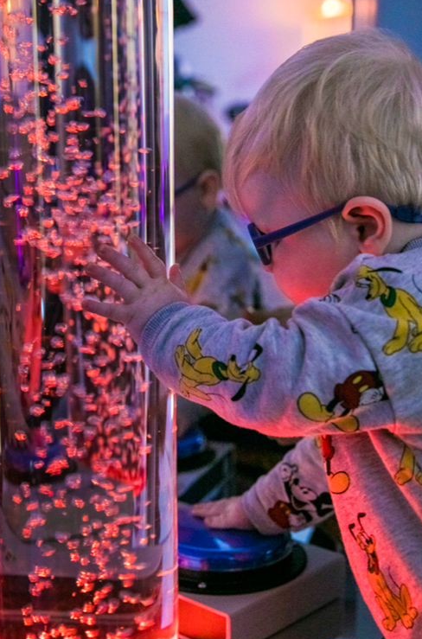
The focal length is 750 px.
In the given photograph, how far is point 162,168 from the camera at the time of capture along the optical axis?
0.58 meters

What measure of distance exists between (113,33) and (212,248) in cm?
85

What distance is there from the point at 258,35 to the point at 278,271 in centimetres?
165

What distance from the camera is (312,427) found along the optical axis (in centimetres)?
52

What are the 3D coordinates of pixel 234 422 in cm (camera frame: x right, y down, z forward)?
(2, 7, 53)

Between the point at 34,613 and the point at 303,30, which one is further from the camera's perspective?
the point at 303,30

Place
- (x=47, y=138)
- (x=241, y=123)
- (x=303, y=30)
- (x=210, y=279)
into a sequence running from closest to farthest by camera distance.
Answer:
(x=47, y=138) → (x=241, y=123) → (x=210, y=279) → (x=303, y=30)

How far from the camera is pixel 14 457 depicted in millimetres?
563

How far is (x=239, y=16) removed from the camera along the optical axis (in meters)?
2.11

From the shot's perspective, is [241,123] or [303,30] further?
[303,30]

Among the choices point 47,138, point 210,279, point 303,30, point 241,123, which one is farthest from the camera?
point 303,30

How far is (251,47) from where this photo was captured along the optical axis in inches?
83.1

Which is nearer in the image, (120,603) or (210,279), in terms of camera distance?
(120,603)

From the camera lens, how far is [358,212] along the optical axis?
58 cm

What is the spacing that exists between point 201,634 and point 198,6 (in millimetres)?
1836

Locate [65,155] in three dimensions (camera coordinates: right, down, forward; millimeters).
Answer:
(-104, -117, 536)

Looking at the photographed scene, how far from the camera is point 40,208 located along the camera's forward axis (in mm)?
538

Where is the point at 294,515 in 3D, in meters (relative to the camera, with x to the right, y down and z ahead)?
(0.08, 0.20, 0.74)

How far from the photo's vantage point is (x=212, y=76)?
83.7 inches

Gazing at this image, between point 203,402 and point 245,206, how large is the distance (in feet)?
0.60

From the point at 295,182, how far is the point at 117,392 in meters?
0.22

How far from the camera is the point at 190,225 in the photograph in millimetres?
1333

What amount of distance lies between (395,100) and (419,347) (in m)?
0.20
